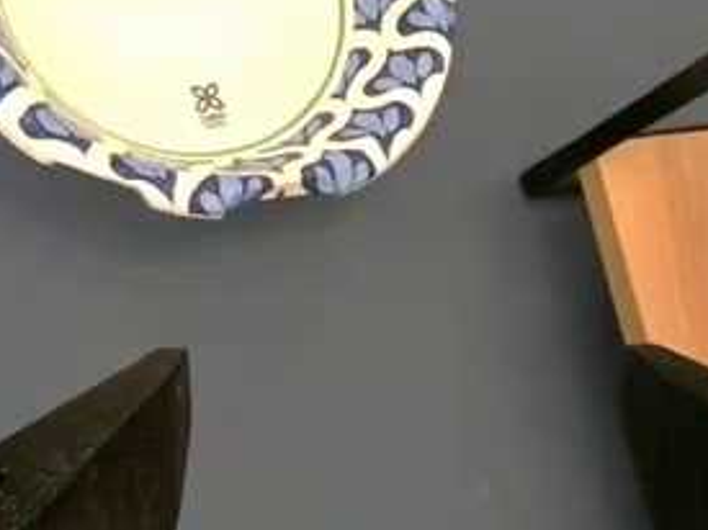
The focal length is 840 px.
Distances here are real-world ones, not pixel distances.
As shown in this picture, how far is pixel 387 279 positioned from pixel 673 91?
0.120 meters

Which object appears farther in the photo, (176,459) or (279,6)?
(279,6)

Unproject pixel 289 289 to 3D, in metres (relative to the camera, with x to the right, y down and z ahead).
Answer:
(-0.023, 0.009, 0.300)

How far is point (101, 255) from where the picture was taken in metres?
0.274

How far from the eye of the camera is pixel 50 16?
11.02 inches

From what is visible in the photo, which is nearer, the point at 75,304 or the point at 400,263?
the point at 75,304

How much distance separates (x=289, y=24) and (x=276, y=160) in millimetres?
76

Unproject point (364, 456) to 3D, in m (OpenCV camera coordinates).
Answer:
(0.003, 0.068, 0.300)

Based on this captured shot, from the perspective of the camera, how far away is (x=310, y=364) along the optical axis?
0.977ft

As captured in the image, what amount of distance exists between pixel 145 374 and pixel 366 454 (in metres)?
0.213

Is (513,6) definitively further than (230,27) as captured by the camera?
Yes

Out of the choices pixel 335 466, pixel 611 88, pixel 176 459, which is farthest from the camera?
pixel 611 88

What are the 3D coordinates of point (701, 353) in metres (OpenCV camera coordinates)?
(0.135, 0.035, 0.329)

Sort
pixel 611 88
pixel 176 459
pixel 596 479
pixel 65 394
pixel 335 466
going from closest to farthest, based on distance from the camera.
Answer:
pixel 176 459 < pixel 65 394 < pixel 335 466 < pixel 596 479 < pixel 611 88

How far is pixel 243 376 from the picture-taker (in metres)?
0.285

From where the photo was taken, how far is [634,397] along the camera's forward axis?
0.343 ft

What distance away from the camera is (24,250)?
264 millimetres

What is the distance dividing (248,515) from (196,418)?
0.036 metres

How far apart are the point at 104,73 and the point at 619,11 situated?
25.8 centimetres

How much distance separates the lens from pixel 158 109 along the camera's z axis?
0.294 meters

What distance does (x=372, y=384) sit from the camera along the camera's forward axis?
0.307 meters

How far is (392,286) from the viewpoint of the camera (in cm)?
32.0

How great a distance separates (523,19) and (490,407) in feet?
0.587
